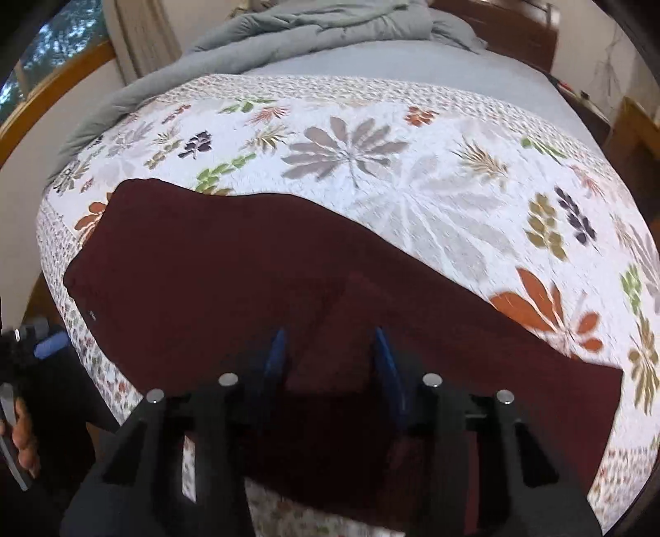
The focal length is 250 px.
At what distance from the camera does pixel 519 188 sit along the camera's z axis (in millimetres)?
240

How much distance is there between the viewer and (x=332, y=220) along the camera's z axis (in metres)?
0.22

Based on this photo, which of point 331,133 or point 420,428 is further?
point 331,133

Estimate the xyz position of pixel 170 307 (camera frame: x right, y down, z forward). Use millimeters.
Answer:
(-144, 31, 192)

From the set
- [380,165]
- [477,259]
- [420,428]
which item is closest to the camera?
[420,428]

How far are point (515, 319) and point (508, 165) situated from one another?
0.23 meters

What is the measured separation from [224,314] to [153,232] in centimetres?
13.9

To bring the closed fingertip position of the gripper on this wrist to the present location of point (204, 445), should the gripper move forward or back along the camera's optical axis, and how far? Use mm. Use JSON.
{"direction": "back", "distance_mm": 78}

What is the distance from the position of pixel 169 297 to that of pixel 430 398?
220mm

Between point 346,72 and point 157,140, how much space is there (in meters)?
0.50

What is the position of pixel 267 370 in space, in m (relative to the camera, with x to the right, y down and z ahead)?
(-0.024, 0.036, 0.087)

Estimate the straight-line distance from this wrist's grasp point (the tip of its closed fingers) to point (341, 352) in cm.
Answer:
4.1

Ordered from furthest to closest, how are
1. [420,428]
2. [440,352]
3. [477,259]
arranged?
[477,259], [440,352], [420,428]

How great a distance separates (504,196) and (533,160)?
0.14 meters

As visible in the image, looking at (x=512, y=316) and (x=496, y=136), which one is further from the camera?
(x=496, y=136)

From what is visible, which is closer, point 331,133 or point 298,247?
point 298,247

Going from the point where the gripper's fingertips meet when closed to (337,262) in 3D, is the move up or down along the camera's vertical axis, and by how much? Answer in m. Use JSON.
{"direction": "up", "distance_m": 0.044}

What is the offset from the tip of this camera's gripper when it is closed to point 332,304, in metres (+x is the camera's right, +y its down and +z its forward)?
(-0.001, -0.013, 0.054)

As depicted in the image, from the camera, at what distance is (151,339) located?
0.18 meters

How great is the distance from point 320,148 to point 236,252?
19.4 centimetres

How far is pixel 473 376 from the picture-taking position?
0.486ft

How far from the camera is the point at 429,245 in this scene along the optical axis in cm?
21.3

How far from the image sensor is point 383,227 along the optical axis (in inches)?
8.93

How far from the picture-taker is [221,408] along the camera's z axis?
6.6 cm

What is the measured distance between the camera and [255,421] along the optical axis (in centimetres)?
6.6

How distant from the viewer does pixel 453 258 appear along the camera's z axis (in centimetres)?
20.5

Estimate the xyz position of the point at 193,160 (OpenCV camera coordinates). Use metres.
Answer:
(-0.227, -0.185, 0.342)
